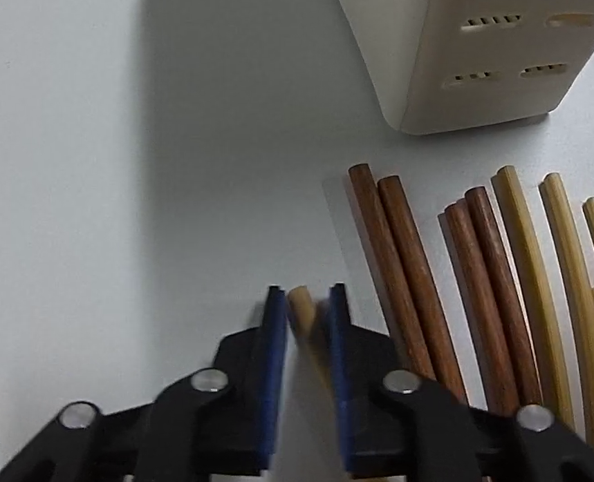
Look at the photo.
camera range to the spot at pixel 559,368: 11 cm
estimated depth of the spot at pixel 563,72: 11 cm
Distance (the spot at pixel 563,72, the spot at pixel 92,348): 17 cm
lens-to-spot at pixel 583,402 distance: 11 cm
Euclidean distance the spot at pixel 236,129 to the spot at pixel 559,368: 13 cm
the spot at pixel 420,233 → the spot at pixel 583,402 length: 8 cm
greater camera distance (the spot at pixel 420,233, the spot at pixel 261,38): the spot at pixel 261,38
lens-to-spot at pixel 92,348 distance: 12 cm
